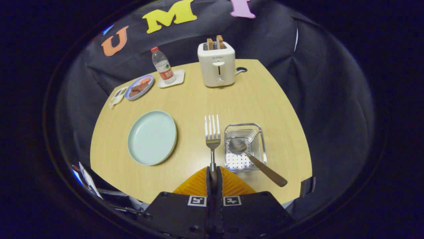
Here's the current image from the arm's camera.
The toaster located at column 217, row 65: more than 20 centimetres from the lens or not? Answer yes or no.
Yes

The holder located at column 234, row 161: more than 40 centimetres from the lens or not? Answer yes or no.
No

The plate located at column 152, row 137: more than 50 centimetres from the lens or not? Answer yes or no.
No

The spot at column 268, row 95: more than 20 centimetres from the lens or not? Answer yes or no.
Yes

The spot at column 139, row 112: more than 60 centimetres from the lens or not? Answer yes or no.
No

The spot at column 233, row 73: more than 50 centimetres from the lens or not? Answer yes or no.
No

